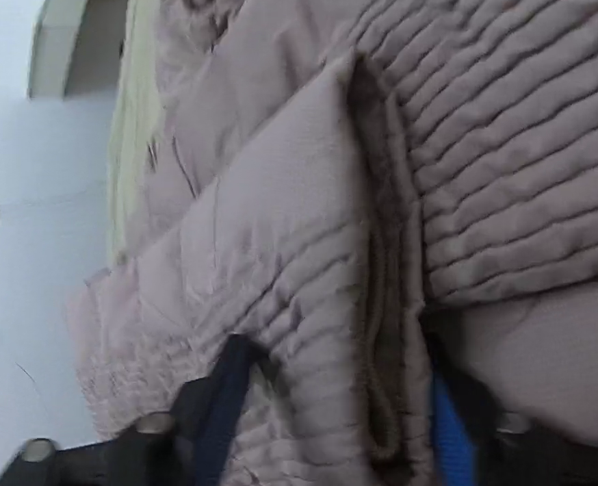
Which is closer to where the photo was taken from, the spot at pixel [18, 202] or the spot at pixel [540, 252]?
spot at pixel [540, 252]
I'd like to know which is nearer the camera: the spot at pixel [446, 420] or the spot at pixel [587, 102].
spot at pixel [587, 102]
Need to know the nearer one: the spot at pixel [37, 81] or the spot at pixel [380, 307].
spot at pixel [380, 307]
Measure how far the spot at pixel [540, 252] and the spot at pixel [18, 202] are from each other. Use millimetres. Number only.
1978
Give me the range from the camera to the spot at pixel [573, 215]. Use millimetres. Number only.
69
Give me the direct distance from the spot at pixel [587, 102] to the spot at pixel [37, 81]. Use millimetres. Number only.
2167
